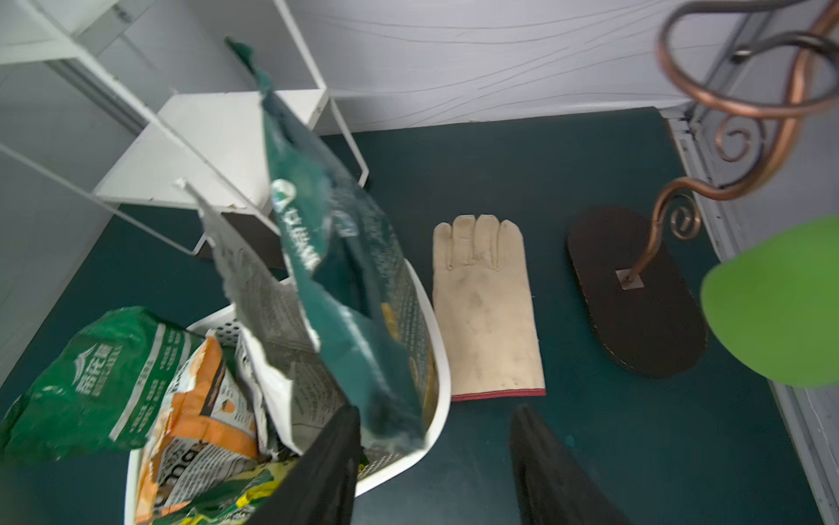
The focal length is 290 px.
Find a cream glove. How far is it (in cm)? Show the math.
Location: (482, 288)
Opposite edges: (469, 215), (497, 397)
Apparent size = √((497 - 469)² + (397 - 215)²) = 184 px
Physical size ≈ 25.0 cm
Depth = focal length · physical size / apparent size = 290 · 25.0 / 184 = 39.4 cm
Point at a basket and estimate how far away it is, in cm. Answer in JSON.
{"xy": [386, 465], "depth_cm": 29.9}
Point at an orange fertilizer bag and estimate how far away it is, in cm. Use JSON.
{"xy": [202, 447], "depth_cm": 28.2}
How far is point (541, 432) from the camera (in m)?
0.079
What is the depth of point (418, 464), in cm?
35.0
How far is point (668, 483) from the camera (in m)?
0.305
